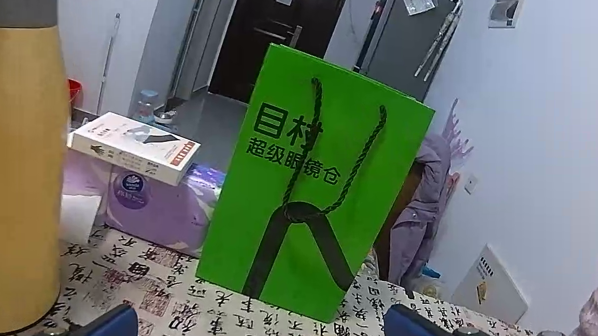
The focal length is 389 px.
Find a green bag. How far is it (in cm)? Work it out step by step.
Position in the image: (315, 188)
Edge pixels: (230, 158), (388, 216)
Span in the image = sqrt((388 - 230)**2 + (216 - 158)**2) = 168 px
True span ~ 17.1 cm
Distance = focal length * true span / span in the image = 389 * 17.1 / 168 = 39.6 cm
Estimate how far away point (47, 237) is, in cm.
28.2
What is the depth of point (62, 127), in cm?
25.8
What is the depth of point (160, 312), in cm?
36.8
